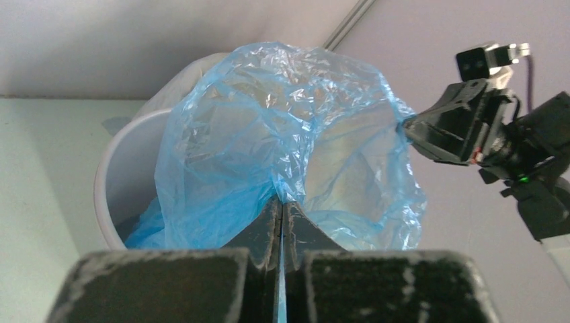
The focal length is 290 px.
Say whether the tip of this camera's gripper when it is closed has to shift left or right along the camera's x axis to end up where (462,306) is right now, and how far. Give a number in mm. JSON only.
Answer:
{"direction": "right", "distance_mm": 20}

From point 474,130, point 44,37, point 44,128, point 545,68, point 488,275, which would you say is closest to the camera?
point 474,130

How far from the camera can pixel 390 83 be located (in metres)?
0.786

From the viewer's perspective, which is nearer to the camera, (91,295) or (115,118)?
(91,295)

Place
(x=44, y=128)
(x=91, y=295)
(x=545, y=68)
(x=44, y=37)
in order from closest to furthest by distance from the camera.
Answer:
1. (x=91, y=295)
2. (x=44, y=37)
3. (x=44, y=128)
4. (x=545, y=68)

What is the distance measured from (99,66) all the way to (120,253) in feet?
2.148

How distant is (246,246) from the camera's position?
79 millimetres

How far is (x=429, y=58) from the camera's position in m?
0.717

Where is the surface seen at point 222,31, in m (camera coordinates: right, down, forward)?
(-0.143, -0.294, 0.646)

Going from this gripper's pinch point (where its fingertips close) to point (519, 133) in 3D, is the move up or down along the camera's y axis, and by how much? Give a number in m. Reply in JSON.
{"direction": "up", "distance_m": 0.054}

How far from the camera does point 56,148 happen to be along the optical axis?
50.2 centimetres

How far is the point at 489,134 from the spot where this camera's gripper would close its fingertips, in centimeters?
29.3

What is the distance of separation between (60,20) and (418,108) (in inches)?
29.93

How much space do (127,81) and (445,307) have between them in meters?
0.715

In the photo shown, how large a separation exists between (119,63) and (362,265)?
0.673 metres

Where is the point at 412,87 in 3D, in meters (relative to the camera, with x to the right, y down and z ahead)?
(0.328, -0.197, 0.749)

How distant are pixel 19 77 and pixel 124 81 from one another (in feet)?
0.545

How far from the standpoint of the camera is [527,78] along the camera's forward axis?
0.588 m

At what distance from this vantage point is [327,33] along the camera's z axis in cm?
86.6

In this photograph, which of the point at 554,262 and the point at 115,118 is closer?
the point at 554,262

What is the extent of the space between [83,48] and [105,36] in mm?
45

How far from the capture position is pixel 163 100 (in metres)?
0.479

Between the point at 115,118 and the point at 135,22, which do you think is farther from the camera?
the point at 115,118

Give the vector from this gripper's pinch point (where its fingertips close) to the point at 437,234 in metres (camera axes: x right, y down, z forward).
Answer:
(0.393, 0.168, 0.595)

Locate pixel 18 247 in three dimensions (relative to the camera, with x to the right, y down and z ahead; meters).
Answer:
(-0.378, 0.120, 0.404)

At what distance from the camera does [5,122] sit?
478mm

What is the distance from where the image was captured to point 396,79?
774 mm
